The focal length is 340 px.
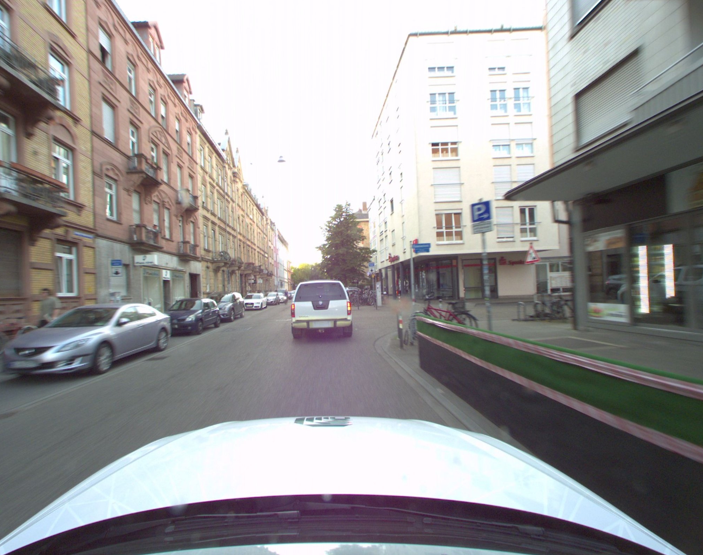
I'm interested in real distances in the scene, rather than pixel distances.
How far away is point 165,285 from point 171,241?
2.83 m

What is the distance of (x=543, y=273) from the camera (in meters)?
28.1

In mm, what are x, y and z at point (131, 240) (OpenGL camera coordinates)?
(-11243, 1855, -16320)

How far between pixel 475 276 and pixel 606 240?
1766 cm

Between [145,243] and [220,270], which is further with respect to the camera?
[220,270]

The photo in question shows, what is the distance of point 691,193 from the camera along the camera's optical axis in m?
7.02

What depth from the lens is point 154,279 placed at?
19179 millimetres

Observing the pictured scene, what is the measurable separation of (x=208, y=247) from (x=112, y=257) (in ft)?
50.9

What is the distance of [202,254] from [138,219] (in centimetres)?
985

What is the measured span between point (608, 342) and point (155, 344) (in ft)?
35.9

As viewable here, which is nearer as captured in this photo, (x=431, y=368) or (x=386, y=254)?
(x=431, y=368)

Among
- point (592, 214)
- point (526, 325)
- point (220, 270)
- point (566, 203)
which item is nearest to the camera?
point (592, 214)

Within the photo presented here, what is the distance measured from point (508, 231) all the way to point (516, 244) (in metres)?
1.03

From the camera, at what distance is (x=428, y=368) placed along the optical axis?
19.9 feet

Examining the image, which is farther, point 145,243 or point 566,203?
point 145,243

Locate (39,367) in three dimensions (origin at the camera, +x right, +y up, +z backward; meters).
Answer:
(-5.85, -1.67, -5.74)

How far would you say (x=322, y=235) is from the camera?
4594 cm

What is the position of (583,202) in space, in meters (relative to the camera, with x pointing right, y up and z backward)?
(5.61, 1.80, -9.03)

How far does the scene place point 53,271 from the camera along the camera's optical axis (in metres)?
11.1

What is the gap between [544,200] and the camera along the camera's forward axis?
32.2 feet

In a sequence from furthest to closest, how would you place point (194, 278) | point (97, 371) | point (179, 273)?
1. point (194, 278)
2. point (179, 273)
3. point (97, 371)

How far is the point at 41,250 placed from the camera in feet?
34.7

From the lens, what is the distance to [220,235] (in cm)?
3341
